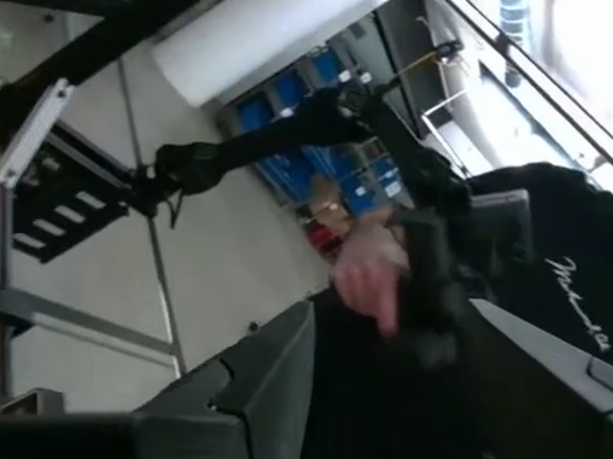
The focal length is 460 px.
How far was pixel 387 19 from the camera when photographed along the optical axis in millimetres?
4814

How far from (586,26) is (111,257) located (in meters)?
3.238

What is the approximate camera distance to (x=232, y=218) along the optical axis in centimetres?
405.2

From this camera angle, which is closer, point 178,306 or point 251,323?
point 178,306

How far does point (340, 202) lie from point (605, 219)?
4940mm

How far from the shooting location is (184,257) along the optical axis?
2904 millimetres

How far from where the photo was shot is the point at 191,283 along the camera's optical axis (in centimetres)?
281.0

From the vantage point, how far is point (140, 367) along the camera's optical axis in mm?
2031

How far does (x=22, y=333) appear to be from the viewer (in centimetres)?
48.8

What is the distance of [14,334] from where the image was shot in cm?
48.1

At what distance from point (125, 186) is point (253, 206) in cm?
398.4

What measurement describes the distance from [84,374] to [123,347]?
0.272 m

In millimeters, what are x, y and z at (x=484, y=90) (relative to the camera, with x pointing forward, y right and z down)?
(4371, 1738, -1362)

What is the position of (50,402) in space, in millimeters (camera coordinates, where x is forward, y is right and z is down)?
(398, -211, 144)

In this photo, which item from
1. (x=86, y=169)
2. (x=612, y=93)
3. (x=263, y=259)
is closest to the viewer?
(x=86, y=169)

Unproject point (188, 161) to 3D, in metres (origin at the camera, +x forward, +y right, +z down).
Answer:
(0.801, -0.195, -0.114)

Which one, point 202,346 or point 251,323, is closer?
point 202,346

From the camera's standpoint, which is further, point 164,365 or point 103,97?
point 103,97

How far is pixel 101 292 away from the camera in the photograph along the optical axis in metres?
2.109

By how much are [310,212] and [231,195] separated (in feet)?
4.656

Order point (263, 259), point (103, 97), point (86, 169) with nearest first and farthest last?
point (86, 169) → point (103, 97) → point (263, 259)

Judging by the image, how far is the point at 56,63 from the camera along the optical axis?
0.613 metres

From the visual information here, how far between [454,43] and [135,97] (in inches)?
124.99
